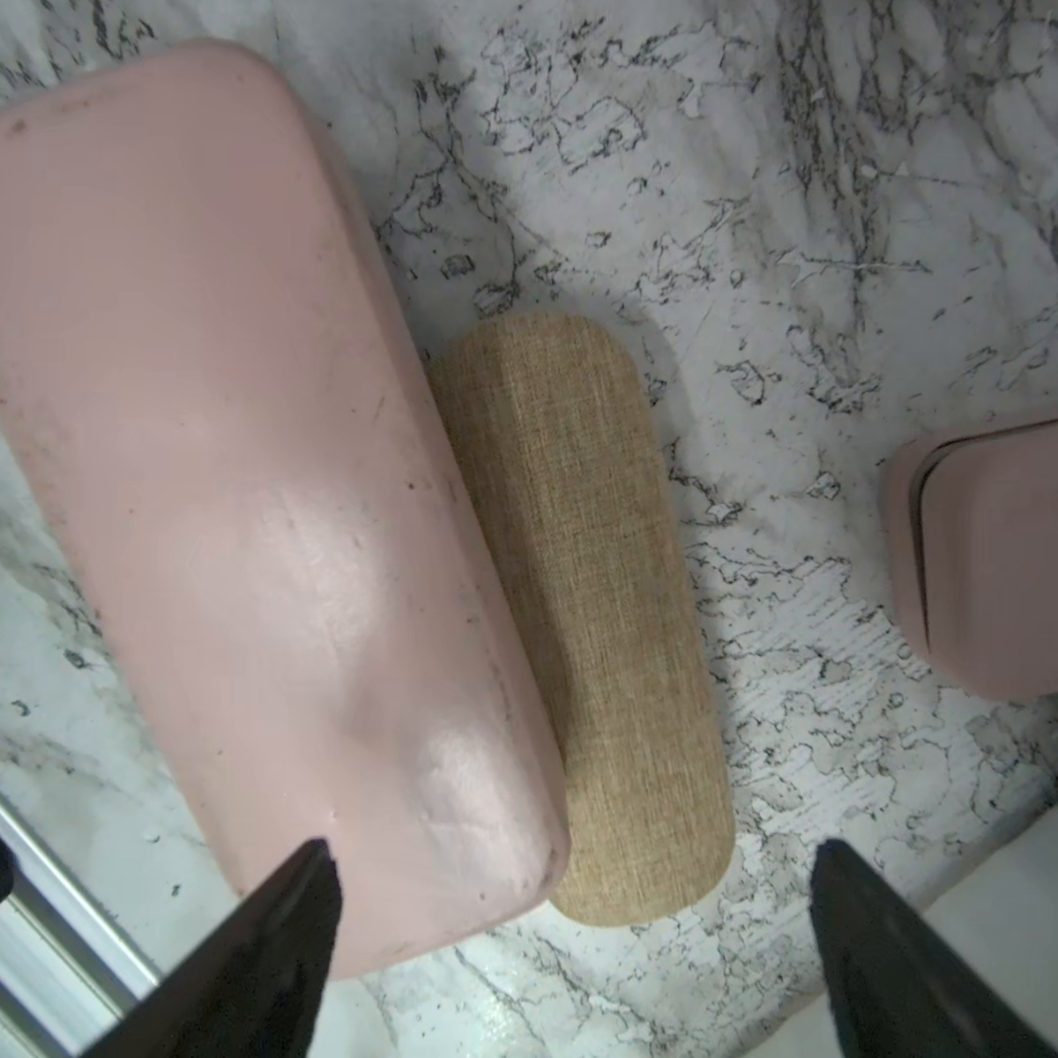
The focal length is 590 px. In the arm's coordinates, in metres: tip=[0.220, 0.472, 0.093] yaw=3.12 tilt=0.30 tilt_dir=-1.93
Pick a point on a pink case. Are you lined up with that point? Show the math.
Pink case: at (227, 512)
Going straight down, the gripper lands at: (564, 715)
Offset right in the image ~ -0.058 m
Offset up in the image ~ 0.050 m
Image right, in the arm's axes = (cos(yaw), sin(yaw)) = (cos(3.12), sin(3.12)) = (-1.000, 0.022)
Image up, in the arm's axes = (-sin(yaw), cos(yaw)) = (-0.022, -1.000)
Move = offset right * image right + offset up * image up = -0.058 * (-1.000, 0.022) + 0.050 * (-0.022, -1.000) = (0.057, -0.051) m
Goal = tip + move = (0.220, 0.472) + (0.057, -0.051) = (0.277, 0.421) m
Length of the move = sqrt(0.057**2 + (-0.051)**2) = 0.076 m
Lined up (within 0.02 m)? 0.076 >= 0.02, so no
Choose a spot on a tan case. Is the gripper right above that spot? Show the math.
Tan case: at (584, 622)
Going straight down, the gripper lands at: (564, 715)
Offset right in the image ~ 0.005 m
Offset up in the image ~ 0.021 m
Image right, in the arm's axes = (cos(yaw), sin(yaw)) = (cos(3.12), sin(3.12)) = (-1.000, 0.022)
Image up, in the arm's axes = (-sin(yaw), cos(yaw)) = (-0.022, -1.000)
Move = offset right * image right + offset up * image up = 0.005 * (-1.000, 0.022) + 0.021 * (-0.022, -1.000) = (-0.005, -0.021) m
Goal = tip + move = (0.220, 0.472) + (-0.005, -0.021) = (0.215, 0.451) m
Length of the move = sqrt((-0.005)**2 + (-0.021)**2) = 0.022 m
Lined up (within 0.02 m)? 0.022 >= 0.02, so no
